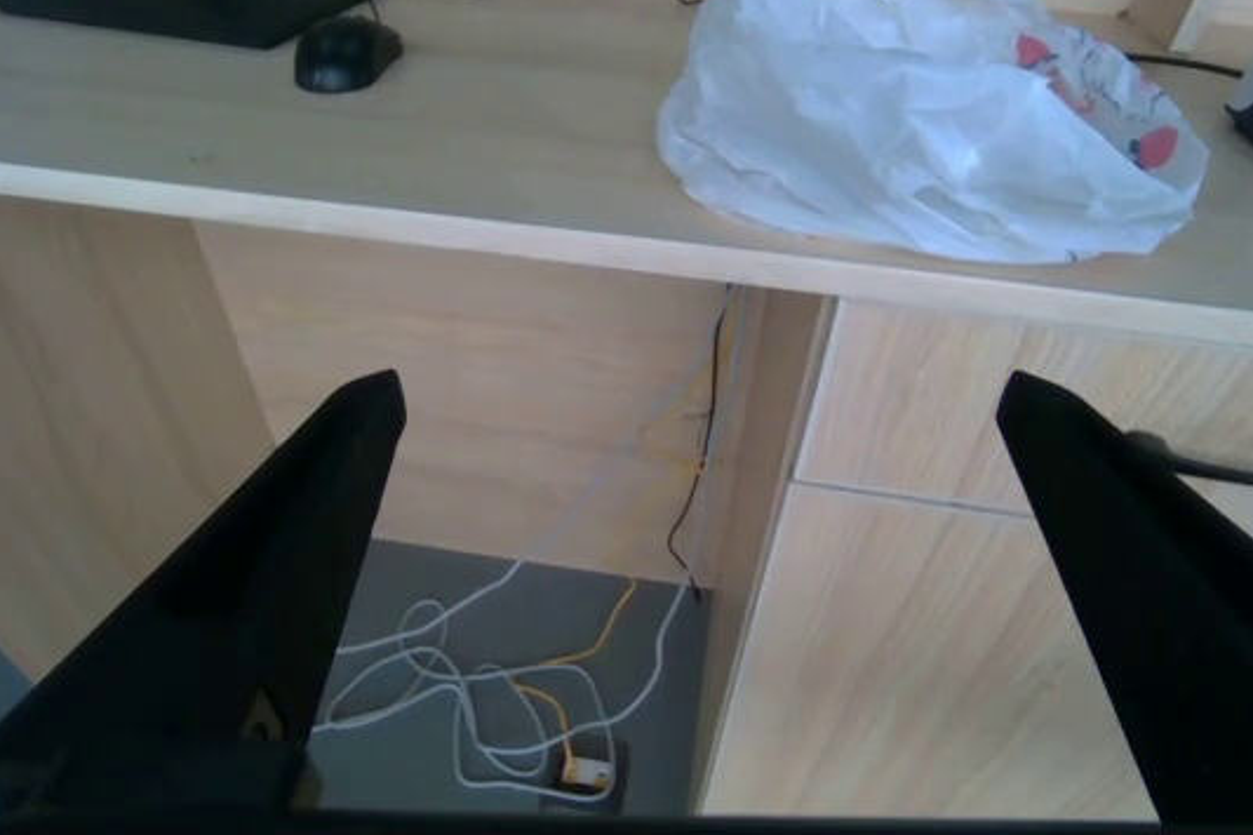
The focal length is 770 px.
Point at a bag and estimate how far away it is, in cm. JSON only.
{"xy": [915, 118], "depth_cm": 28.9}
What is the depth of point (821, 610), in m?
0.550
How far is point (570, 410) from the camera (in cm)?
110.1
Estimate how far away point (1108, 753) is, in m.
0.626
